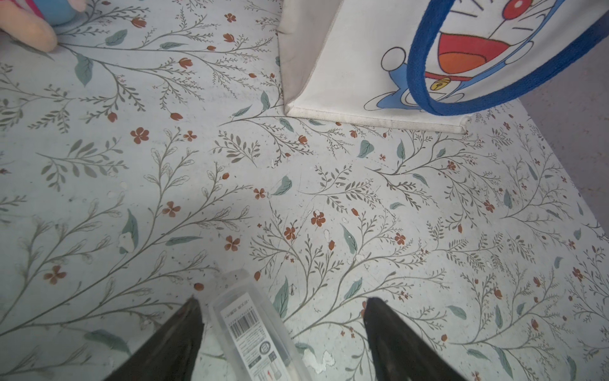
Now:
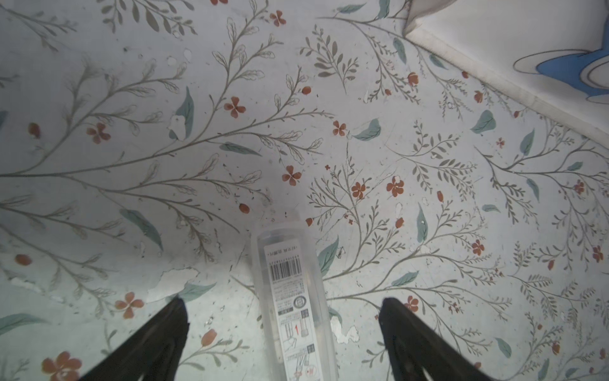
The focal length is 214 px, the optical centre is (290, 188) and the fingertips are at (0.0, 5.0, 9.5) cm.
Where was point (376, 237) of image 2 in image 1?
[317, 265]
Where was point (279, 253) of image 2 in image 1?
[235, 312]
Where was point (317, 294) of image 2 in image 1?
[279, 334]
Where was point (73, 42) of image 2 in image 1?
[24, 210]
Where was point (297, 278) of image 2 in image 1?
[256, 327]
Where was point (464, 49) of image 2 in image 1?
[329, 109]
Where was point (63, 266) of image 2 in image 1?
out of view
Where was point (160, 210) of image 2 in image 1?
[122, 319]
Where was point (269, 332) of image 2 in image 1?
out of view
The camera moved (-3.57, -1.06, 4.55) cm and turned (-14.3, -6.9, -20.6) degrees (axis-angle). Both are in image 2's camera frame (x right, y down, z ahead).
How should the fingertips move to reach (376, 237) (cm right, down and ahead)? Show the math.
Same point in image 1: (317, 265)
Lens distortion: small
Without the rotation = (317, 265) rotated by (14.3, 6.9, 20.6) degrees = (322, 219)
Disparity in x = 322 − 376 = -54 px
Pixels from centre = 322 − 290 = 32 px
Depth = (focal length × move right − pixels from centre × move ahead) / disparity = (214 × (-3.57) − 32 × 4.55) / (-54) = (-763.98 − 145.6) / (-54) = -909.58 / (-54) = 16.8 cm
Right of the camera ≈ 6.8 cm
Down from the camera ≈ 3.7 cm
From the fingertips = (right, down, depth) − fingertips = (6.8, 3.7, 16.8) − (0.0, 5.0, 9.5) = (6.8, -1.3, 7.3) cm
Would the fingertips close on that exact spot? no
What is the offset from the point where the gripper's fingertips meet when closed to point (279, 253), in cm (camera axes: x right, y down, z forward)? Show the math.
Same point in image 1: (235, 312)
Lens distortion: small
Without the rotation = (235, 312) rotated by (14.3, 6.9, 20.6) degrees = (239, 228)
Disparity in x = 239 − 279 = -40 px
Pixels from centre = 239 − 290 = -51 px
Depth = (focal length × move right − pixels from centre × move ahead) / disparity = (214 × (-3.57) − (-51) × 4.55) / (-40) = (-763.98 − (-232.05)) / (-40) = -531.93 / (-40) = 13.3 cm
Right of the camera ≈ -0.6 cm
Down from the camera ≈ 3.8 cm
From the fingertips = (right, down, depth) − fingertips = (-0.6, 3.8, 13.3) − (0.0, 5.0, 9.5) = (-0.6, -1.2, 3.8) cm
Would the fingertips close on that exact spot? no
